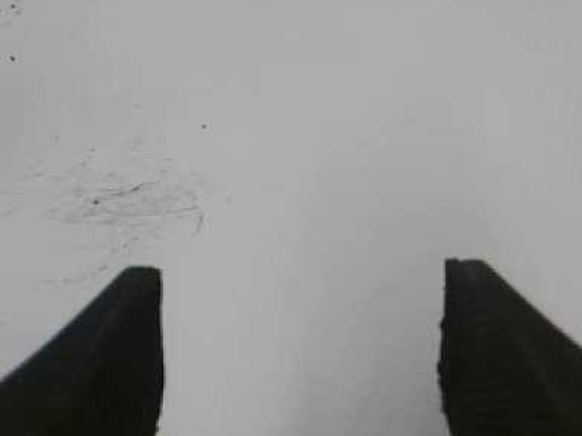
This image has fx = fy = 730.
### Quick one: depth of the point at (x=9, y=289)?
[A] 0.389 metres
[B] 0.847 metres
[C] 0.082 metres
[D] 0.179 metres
A

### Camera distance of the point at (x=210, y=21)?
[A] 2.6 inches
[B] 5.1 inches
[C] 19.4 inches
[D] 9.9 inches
C

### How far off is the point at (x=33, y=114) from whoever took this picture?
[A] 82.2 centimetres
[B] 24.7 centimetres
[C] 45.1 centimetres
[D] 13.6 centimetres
C

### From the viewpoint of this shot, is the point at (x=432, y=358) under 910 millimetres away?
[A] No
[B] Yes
B

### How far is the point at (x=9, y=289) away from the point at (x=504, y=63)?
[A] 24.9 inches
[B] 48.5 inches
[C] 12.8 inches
C

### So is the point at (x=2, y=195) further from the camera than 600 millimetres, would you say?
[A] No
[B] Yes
A

